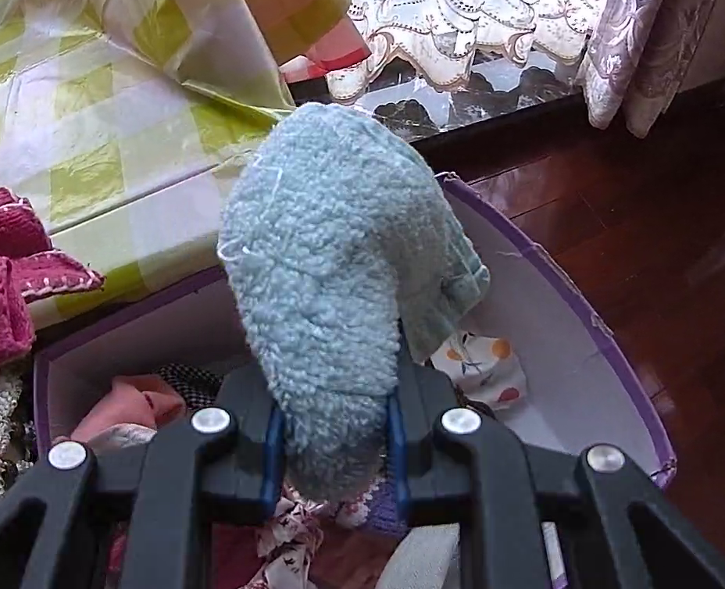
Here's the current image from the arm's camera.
Looking at this photo, what's the depth of the surface at 675,325, in inches? Just the number. 35.7
Please report the distance between the lens and the surface at 655,197. In inches, please. Just the number. 41.4
Find the distance between the purple box at 566,355 and the camera. In inches, please. Just the number. 11.3
depth of the surface at 608,61
In inches, please. Just the number. 33.6
Now find how far the purple box at 566,355 is from the dark wood floor at 723,280. In inches, please. Just the number. 39.9
Say the depth of the dark wood floor at 723,280. In inches, please. Just the number. 37.4
I want the one farther from the camera, the surface at 303,437 or the surface at 676,73. surface at 676,73
What's the distance to the surface at 387,235 from the camera position, in inches? Just the number. 4.1
